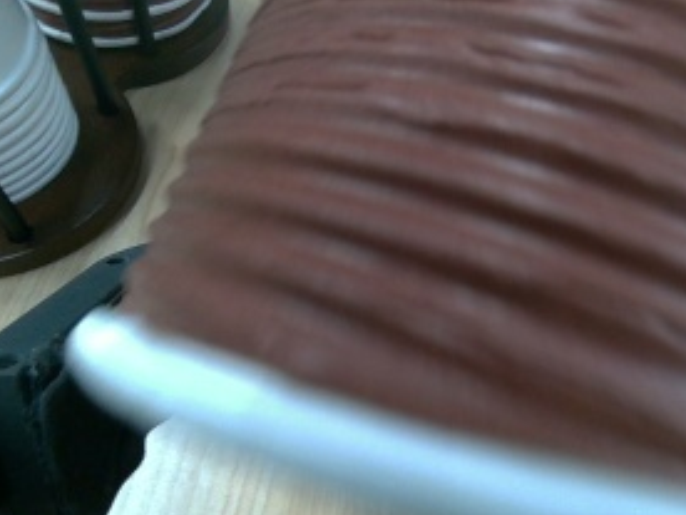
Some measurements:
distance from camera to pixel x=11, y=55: 7.0 inches
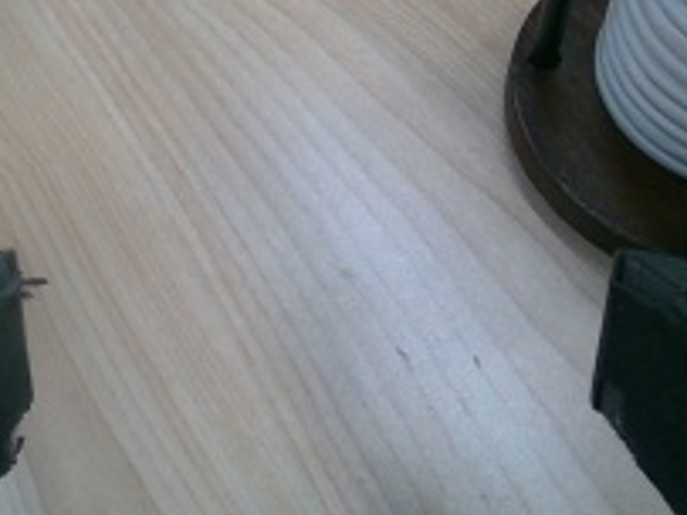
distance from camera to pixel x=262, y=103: 8.5 inches
